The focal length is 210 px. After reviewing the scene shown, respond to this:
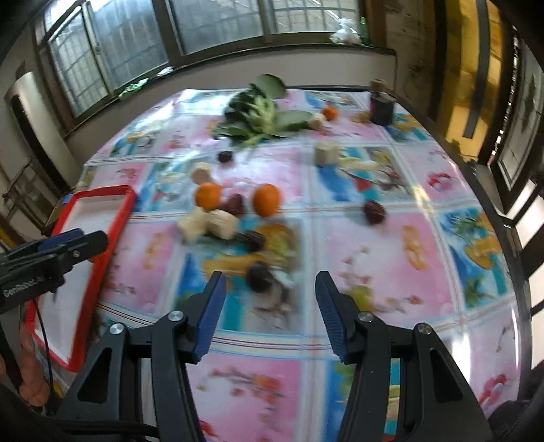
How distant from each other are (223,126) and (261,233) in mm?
273

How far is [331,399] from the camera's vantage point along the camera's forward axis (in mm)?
109

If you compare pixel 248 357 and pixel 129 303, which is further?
pixel 129 303

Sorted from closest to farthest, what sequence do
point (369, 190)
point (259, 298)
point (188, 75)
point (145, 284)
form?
1. point (259, 298)
2. point (145, 284)
3. point (369, 190)
4. point (188, 75)

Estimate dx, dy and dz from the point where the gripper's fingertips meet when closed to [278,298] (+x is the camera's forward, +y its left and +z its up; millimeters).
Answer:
(41, -6, -26)

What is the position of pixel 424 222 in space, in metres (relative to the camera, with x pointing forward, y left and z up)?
(0.185, -0.171, 0.001)

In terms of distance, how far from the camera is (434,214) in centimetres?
18.8

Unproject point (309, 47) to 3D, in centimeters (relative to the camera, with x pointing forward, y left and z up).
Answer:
(81.2, -21.6, 94.6)

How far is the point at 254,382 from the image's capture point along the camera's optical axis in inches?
5.00

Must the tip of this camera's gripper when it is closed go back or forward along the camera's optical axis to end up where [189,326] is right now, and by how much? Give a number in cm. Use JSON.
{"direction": "back", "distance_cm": 5.9}

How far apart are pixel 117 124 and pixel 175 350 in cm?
170.2

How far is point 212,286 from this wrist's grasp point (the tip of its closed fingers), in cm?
4.5

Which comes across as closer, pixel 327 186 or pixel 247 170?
pixel 327 186

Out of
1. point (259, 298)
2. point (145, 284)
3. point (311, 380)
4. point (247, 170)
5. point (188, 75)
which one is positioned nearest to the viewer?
point (311, 380)

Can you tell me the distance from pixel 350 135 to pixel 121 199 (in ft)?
1.312

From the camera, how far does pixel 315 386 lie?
0.119m

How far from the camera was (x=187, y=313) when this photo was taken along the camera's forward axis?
7.7cm

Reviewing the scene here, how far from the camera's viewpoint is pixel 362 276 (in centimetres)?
16.8

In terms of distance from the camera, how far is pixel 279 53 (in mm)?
854

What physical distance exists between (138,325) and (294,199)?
22.1 centimetres

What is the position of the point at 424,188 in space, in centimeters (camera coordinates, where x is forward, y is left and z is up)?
(21.4, -20.1, 4.6)

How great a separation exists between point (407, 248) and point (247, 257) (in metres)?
0.160

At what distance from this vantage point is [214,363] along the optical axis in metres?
0.140

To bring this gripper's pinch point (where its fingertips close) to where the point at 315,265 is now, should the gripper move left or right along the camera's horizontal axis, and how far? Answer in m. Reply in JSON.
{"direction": "right", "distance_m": 0.040}

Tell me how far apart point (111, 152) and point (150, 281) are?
349 millimetres

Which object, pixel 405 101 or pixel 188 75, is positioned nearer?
pixel 405 101

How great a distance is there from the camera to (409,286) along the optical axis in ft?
0.495
